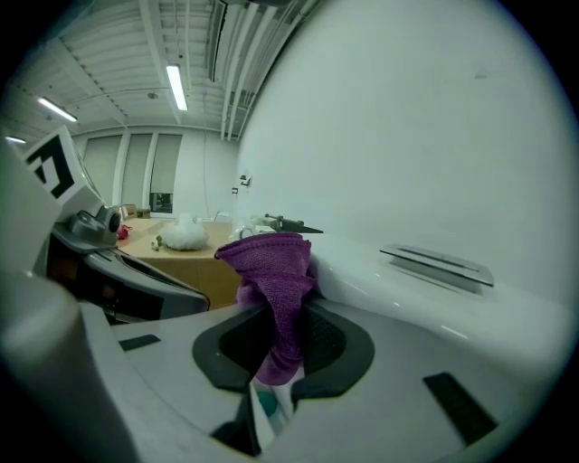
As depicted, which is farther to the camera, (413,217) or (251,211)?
(251,211)

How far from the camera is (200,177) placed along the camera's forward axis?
9.790 ft

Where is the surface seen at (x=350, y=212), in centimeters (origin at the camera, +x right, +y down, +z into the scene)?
(15.5, -3.8, 32.4)

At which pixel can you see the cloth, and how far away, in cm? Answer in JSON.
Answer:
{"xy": [272, 270], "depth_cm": 9.3}

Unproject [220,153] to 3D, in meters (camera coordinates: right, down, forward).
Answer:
(-1.789, -1.957, 3.099)

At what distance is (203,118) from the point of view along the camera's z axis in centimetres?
238.1

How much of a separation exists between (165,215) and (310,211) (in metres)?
3.89

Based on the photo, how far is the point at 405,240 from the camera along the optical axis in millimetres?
206

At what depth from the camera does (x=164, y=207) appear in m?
2.69

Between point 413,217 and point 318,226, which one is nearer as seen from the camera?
point 413,217

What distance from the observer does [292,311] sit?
84mm

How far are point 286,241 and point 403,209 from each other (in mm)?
247

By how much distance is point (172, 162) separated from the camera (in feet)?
8.55

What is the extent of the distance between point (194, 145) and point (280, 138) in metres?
3.47

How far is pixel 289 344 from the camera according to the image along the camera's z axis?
0.275 feet

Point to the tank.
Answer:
(407, 280)

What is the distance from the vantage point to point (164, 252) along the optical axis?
0.794 feet

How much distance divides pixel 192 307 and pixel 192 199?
12.434ft

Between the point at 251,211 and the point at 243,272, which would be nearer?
the point at 243,272
